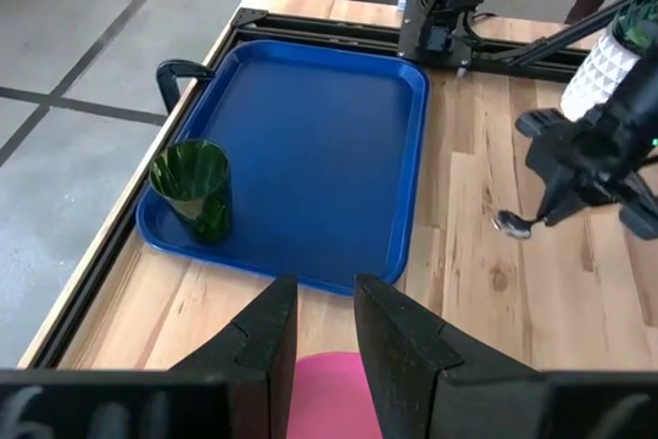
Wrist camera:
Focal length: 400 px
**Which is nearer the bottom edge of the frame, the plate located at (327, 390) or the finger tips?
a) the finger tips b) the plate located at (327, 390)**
b

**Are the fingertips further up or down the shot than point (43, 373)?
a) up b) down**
a

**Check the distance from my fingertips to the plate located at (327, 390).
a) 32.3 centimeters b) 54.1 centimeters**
a

